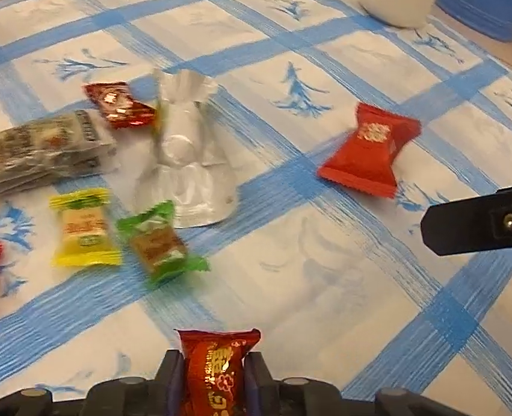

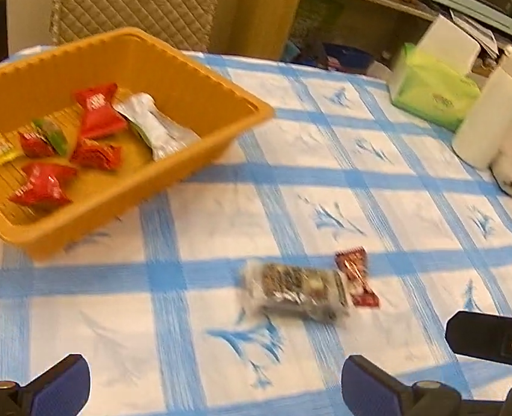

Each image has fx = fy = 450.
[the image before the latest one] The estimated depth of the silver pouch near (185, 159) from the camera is 23.4 cm.
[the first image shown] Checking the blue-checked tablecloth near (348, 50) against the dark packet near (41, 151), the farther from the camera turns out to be the blue-checked tablecloth.
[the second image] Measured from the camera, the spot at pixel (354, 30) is 146.9 cm away.
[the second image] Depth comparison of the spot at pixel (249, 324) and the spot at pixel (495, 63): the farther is the spot at pixel (495, 63).
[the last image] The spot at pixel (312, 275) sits 34.3 cm from the camera.
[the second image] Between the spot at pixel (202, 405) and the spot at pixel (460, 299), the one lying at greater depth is the spot at pixel (460, 299).
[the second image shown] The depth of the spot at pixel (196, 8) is 112.0 cm.
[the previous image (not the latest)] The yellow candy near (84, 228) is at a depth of 20.2 cm.
